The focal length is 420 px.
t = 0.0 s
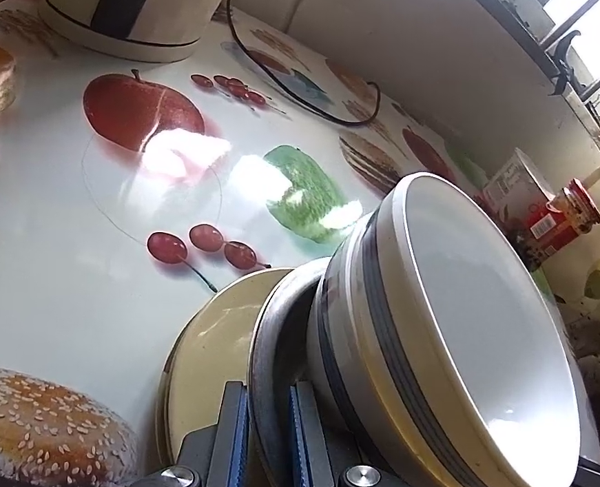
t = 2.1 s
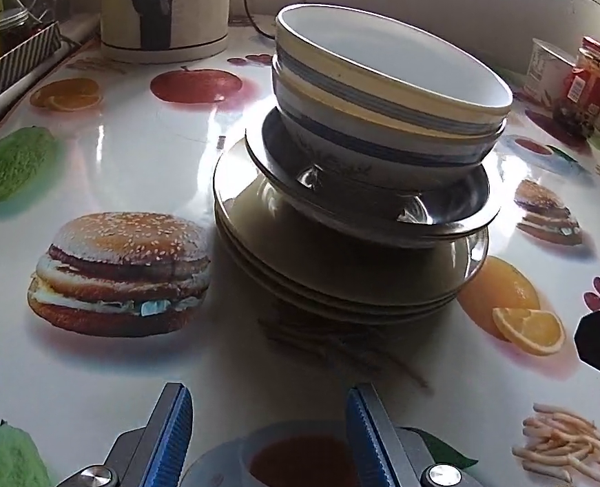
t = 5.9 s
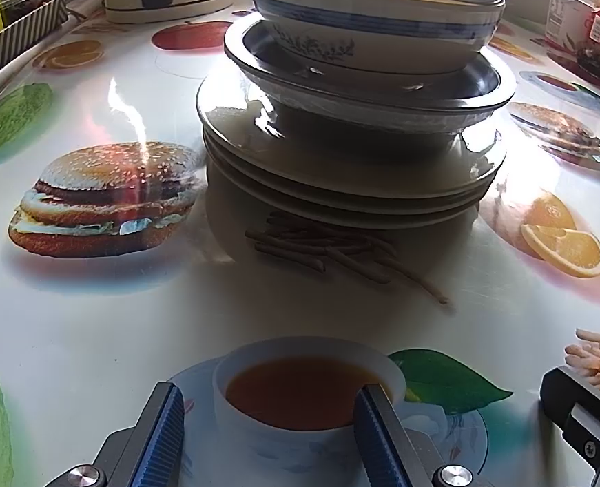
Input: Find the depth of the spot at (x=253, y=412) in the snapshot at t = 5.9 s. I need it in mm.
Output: 122
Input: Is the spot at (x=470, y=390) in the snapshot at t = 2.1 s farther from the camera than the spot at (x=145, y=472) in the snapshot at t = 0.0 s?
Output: Yes.
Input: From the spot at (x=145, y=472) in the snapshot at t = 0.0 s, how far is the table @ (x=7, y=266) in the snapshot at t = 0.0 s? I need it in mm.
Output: 99
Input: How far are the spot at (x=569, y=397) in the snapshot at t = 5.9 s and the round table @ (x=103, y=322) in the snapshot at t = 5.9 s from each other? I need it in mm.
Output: 164
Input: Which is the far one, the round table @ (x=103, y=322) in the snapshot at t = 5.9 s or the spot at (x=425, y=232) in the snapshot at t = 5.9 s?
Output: spot at (x=425, y=232) in the snapshot at t = 5.9 s
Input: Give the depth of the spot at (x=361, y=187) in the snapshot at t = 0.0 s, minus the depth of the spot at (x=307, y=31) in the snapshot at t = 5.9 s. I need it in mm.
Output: 214
